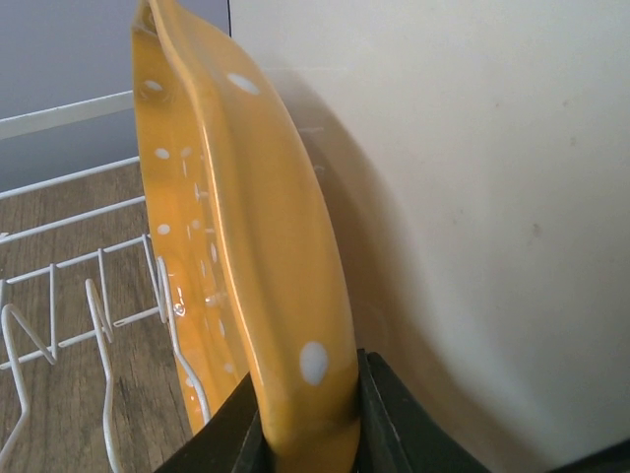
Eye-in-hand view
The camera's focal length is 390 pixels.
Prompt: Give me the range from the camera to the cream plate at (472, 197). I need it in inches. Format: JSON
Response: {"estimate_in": 3.1}

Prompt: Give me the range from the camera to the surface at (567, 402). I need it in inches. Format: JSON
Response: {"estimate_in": 2.7}

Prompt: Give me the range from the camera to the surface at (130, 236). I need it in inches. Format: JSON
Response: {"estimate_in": 11.6}

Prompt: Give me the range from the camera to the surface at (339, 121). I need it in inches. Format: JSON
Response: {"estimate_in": 4.7}

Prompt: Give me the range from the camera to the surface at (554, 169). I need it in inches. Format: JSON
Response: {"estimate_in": 2.5}

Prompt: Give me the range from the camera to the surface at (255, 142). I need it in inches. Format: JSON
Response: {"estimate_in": 2.8}

